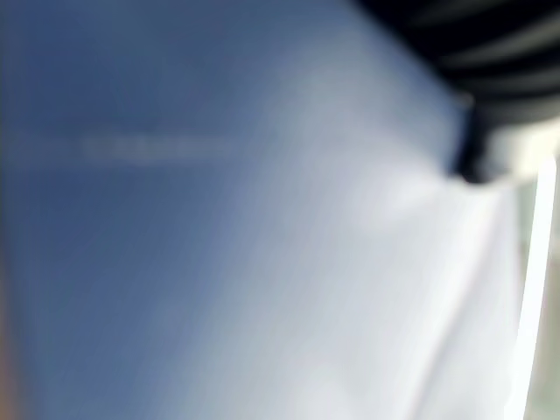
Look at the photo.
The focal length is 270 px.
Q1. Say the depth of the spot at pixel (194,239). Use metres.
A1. 0.10 metres

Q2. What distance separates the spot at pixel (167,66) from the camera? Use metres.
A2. 0.09 metres

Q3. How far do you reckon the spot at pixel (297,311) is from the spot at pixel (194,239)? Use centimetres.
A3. 6 centimetres

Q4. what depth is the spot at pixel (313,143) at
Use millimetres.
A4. 116 millimetres

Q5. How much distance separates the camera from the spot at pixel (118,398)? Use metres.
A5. 0.10 metres

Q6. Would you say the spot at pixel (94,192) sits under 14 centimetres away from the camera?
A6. Yes

